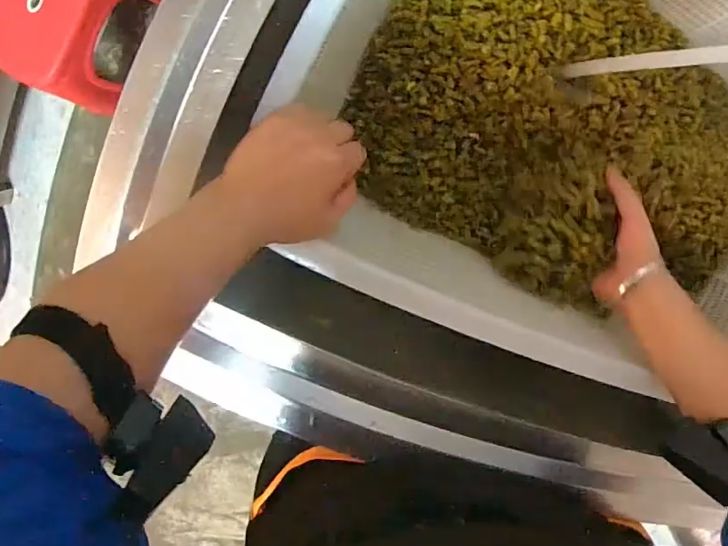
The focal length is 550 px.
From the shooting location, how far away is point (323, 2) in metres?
0.347

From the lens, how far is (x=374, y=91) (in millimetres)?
458

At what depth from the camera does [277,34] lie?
345mm

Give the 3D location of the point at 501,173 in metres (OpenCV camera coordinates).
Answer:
(0.122, -0.089, 0.471)

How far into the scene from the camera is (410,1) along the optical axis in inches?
16.90

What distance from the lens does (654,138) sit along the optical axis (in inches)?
16.47

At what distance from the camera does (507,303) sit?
1.472ft

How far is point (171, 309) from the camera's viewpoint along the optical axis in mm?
284

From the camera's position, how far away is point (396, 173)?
1.532ft

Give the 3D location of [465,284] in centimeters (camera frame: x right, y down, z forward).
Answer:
(8.5, 0.9, 45.1)

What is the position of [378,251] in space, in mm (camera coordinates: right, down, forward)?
(12, -18, 456)

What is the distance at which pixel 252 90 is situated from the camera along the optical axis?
0.356 metres
